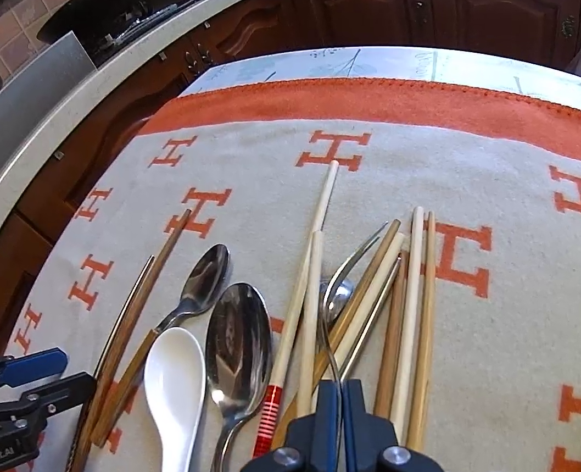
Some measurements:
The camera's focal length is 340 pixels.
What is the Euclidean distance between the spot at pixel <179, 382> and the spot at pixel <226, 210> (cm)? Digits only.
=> 11.9
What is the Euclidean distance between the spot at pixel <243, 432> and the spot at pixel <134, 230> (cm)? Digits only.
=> 19.3
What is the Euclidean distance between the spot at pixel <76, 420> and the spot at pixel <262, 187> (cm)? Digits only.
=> 21.0
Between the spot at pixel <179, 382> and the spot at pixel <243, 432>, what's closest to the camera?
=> spot at pixel <243, 432>
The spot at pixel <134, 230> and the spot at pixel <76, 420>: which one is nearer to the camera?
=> spot at pixel <76, 420>
